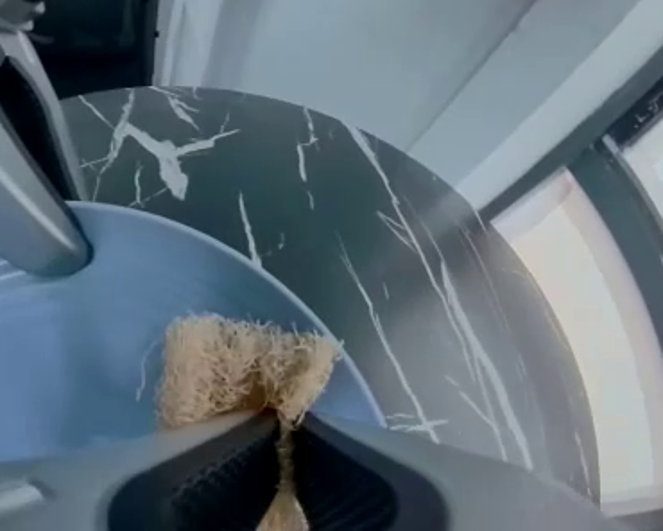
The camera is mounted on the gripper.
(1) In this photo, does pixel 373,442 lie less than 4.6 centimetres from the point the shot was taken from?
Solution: no
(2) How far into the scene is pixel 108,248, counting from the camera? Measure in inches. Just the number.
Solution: 3.5
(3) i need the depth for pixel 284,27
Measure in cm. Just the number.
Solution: 54.1
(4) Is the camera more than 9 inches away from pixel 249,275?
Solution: no
